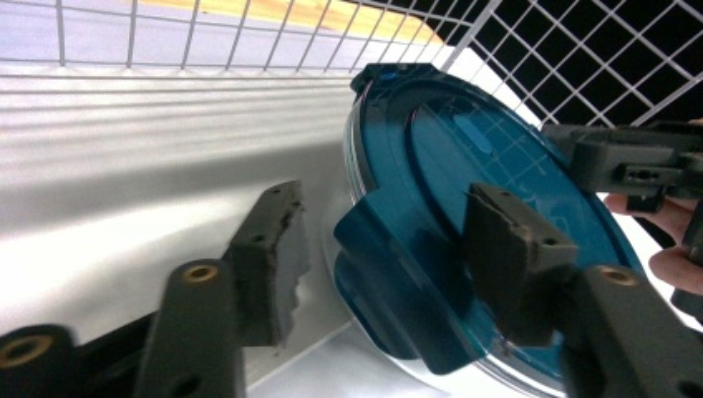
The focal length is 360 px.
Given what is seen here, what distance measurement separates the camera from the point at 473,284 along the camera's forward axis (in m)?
0.09

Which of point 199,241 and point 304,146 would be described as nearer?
point 199,241

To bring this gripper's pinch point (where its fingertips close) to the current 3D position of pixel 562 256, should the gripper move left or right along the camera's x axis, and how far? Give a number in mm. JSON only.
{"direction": "right", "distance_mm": 30}

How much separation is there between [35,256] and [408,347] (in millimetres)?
117

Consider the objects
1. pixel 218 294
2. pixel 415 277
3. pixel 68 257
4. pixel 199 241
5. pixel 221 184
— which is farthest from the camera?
pixel 221 184

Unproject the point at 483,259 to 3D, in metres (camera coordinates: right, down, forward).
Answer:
(0.031, 0.014, 0.084)

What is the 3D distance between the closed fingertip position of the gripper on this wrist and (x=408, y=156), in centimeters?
2.8

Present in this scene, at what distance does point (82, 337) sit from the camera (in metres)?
0.11

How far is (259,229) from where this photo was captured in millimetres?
78

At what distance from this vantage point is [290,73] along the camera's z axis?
0.784 ft

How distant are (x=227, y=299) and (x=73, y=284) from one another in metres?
0.09

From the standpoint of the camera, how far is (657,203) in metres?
0.19

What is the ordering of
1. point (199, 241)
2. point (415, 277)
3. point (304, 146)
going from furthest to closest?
point (304, 146) → point (199, 241) → point (415, 277)

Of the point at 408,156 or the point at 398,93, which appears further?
the point at 398,93

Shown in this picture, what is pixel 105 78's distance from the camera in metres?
0.16

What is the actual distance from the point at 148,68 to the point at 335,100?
113mm

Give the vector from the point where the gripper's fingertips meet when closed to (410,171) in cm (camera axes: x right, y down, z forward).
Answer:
(1.0, -1.7, 0.7)

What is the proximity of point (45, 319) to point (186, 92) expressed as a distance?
0.12 metres

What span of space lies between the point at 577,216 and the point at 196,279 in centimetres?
17.1

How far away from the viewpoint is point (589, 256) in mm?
155

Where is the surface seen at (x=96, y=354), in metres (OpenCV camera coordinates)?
(-0.043, 0.026, 0.060)

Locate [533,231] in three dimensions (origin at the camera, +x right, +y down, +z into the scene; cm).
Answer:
(3.6, 0.6, 7.2)

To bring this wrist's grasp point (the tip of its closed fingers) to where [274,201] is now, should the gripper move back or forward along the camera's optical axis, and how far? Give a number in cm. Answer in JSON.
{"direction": "back", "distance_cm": 2.1}

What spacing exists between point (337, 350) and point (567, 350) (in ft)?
0.36

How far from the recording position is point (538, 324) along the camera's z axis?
2.83 inches

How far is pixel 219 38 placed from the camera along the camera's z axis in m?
0.23
